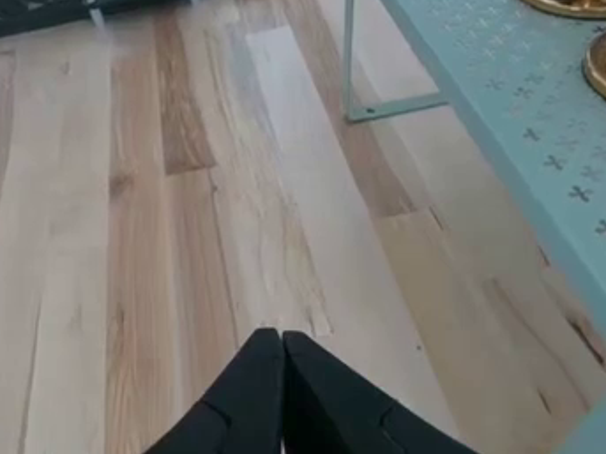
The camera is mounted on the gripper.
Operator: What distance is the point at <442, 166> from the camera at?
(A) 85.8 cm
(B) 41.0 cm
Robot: B
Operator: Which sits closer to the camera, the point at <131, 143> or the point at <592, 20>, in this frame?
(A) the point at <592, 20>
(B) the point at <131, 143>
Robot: A
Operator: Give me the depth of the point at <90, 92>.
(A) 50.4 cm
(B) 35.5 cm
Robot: A
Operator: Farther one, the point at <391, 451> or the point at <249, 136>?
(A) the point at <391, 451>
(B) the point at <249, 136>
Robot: B
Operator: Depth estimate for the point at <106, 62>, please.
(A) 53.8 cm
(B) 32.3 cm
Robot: A
